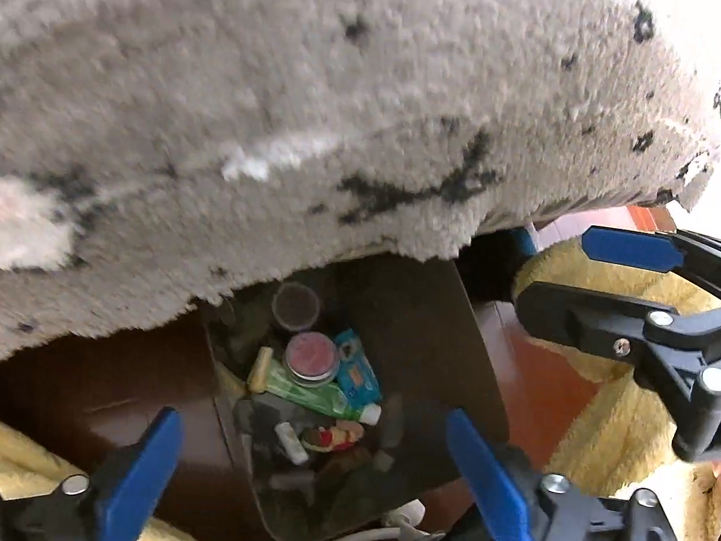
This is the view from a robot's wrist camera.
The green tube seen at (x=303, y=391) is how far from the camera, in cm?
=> 42.7 cm
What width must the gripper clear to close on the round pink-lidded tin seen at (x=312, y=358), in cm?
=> 6.5 cm
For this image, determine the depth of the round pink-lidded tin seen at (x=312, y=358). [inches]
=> 16.9 in
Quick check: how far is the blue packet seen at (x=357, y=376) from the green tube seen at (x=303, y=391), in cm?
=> 6.8 cm
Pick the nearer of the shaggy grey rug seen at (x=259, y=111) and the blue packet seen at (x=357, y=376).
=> the shaggy grey rug
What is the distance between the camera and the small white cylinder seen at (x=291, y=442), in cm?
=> 40.1 cm
